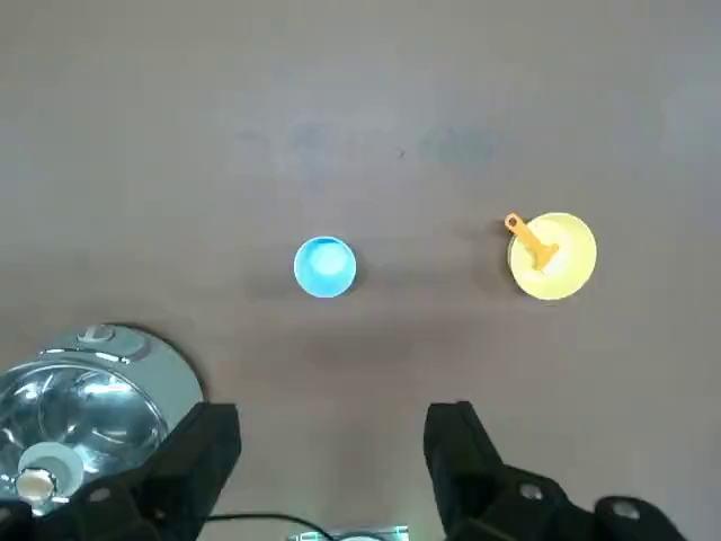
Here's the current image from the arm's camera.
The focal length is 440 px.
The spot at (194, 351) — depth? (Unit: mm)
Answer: Approximately 638mm
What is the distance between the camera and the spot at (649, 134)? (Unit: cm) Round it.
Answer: Approximately 60cm
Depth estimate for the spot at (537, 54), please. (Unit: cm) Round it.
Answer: Approximately 58cm
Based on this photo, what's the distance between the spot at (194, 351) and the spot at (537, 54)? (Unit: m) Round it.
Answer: Approximately 0.63m
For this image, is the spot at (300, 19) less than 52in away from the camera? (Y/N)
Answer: Y
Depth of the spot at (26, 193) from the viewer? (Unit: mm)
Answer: Approximately 588mm
